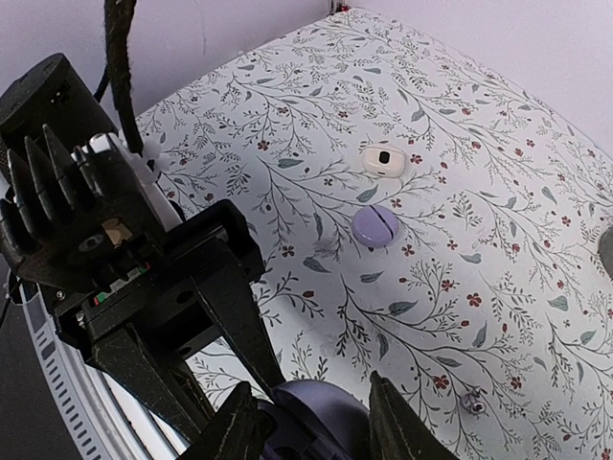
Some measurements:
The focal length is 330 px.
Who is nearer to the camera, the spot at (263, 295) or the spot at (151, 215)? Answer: the spot at (151, 215)
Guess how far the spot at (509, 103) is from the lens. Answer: approximately 46.9 cm
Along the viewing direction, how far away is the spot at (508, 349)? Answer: approximately 28.6 cm
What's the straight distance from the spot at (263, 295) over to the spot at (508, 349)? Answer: approximately 27.0 cm
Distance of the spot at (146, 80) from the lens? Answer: approximately 52.9 cm
